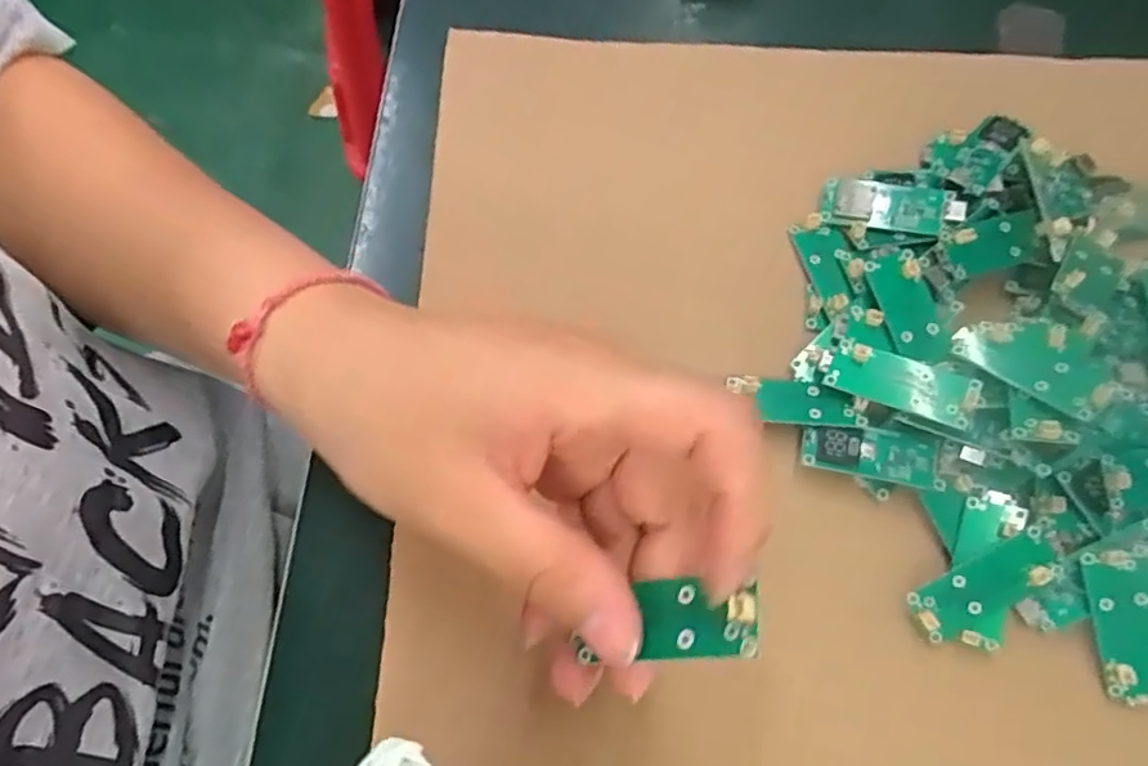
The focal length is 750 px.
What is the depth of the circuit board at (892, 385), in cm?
25.8
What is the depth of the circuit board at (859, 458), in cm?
25.7
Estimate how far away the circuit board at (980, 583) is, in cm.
24.4
